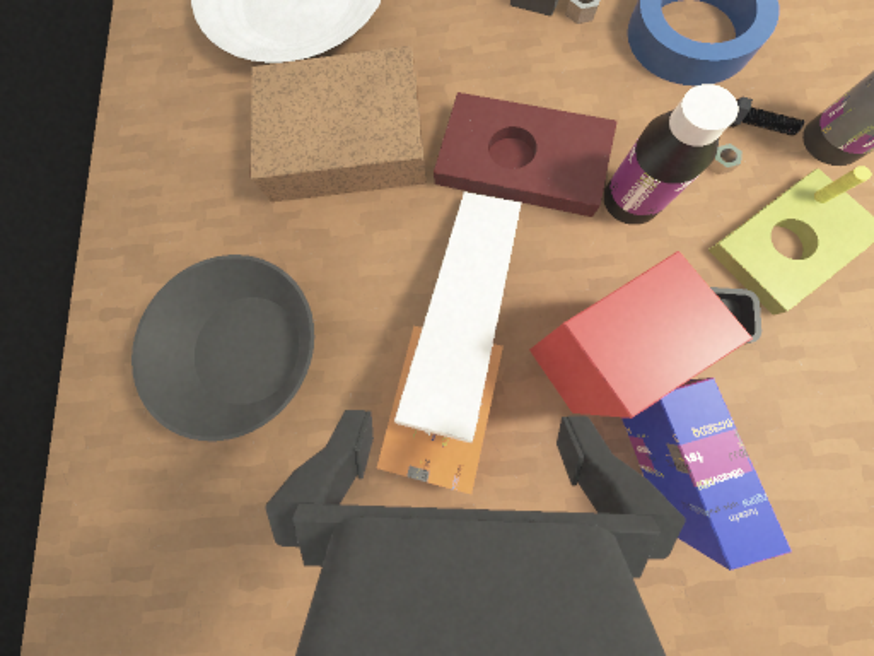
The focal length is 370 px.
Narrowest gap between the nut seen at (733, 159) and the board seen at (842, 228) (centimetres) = 4
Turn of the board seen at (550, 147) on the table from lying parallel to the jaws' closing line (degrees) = 14
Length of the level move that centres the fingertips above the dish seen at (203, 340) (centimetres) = 18
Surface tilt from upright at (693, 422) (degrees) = 90
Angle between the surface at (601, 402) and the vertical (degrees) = 0
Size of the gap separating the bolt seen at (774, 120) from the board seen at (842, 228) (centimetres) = 3
